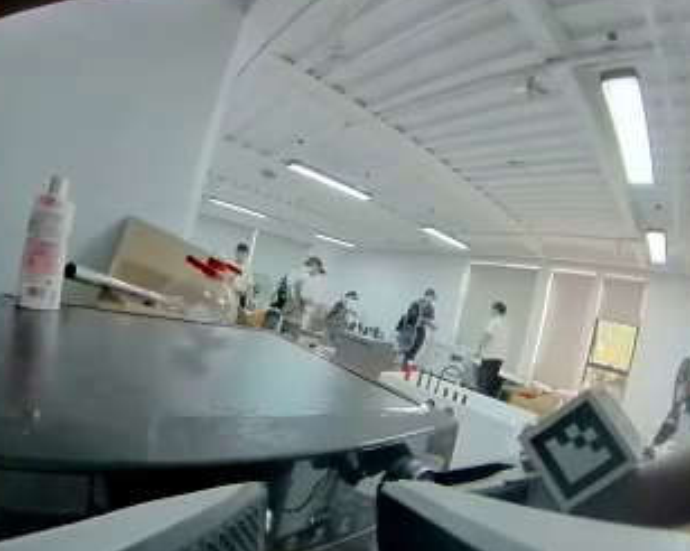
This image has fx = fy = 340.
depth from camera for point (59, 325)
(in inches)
15.0 in from the camera.
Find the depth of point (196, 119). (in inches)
The depth is 60.2 in.
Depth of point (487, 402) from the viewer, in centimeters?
289.1 cm from the camera.
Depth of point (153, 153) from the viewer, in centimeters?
About 140.9 cm.
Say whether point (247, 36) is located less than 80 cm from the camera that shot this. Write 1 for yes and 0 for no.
0
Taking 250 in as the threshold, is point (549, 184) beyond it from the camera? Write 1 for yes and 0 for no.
0
